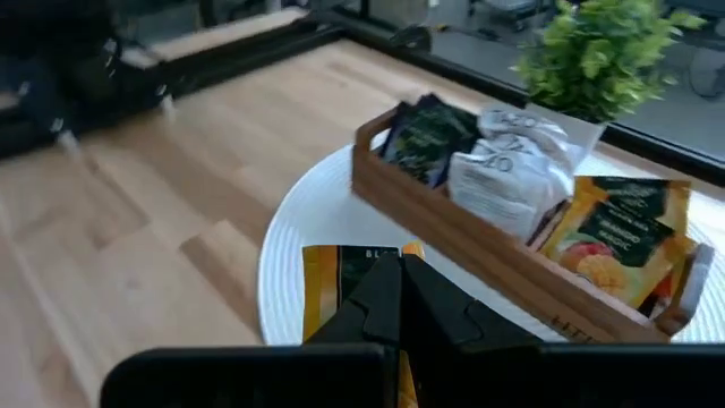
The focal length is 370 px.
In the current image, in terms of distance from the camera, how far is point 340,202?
0.34 meters

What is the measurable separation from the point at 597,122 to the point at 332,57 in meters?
0.39

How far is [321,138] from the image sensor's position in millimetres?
407

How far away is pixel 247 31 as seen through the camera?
59.0 cm

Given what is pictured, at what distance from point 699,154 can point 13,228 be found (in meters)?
0.64

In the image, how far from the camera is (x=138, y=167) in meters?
0.36

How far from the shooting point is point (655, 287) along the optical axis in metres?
0.22

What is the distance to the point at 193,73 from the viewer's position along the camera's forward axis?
0.48 m

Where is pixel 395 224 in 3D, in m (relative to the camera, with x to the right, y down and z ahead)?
(0.021, 0.017, 0.317)

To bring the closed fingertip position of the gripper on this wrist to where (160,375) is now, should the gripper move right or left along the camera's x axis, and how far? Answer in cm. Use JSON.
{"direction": "left", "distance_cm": 3.1}

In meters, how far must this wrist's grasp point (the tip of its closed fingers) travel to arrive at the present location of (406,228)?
0.20

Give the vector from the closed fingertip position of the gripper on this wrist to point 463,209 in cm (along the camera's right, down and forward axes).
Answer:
(5.6, -1.5, 15.6)

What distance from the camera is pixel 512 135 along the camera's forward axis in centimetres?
26.6

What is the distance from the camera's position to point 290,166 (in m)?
0.37

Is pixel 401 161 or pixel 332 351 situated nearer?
pixel 332 351

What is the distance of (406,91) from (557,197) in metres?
0.29

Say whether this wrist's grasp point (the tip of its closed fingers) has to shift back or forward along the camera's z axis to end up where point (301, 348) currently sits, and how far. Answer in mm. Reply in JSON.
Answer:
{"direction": "back", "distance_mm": 74}

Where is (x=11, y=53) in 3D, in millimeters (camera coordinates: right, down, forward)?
(-349, -146, 354)

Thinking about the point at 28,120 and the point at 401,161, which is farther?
the point at 28,120

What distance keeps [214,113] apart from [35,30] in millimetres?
168

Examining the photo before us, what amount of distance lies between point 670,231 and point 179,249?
34.4cm

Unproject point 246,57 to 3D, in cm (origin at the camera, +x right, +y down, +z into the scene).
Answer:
(-17.8, -20.9, 51.9)

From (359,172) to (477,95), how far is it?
25.5 centimetres

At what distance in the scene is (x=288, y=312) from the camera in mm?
255

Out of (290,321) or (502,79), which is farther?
(502,79)

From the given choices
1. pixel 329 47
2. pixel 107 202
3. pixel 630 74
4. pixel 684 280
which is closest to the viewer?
pixel 684 280

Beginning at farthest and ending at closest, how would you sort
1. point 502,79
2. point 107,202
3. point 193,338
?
point 502,79 > point 107,202 > point 193,338
